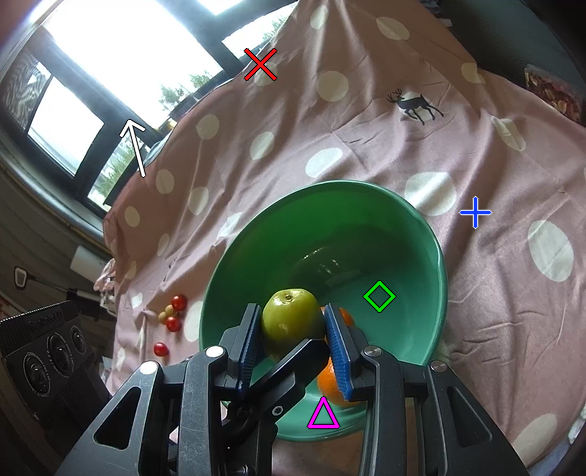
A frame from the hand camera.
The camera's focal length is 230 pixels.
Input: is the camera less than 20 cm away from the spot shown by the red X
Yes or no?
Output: no
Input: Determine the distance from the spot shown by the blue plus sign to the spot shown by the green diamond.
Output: 13.7 cm
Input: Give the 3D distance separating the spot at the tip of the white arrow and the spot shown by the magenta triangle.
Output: 139.6 cm
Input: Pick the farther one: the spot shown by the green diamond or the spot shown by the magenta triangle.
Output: the spot shown by the green diamond
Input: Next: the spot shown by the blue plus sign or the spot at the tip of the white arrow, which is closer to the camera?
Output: the spot shown by the blue plus sign
